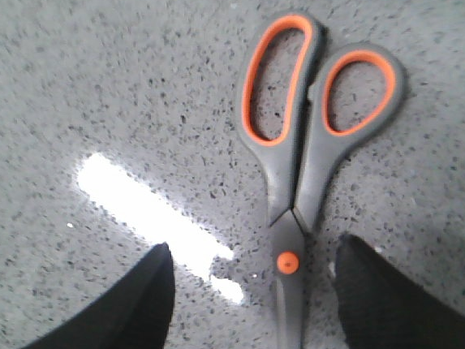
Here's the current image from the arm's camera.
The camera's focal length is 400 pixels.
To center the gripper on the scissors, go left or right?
right
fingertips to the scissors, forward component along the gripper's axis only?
about 7.8 centimetres
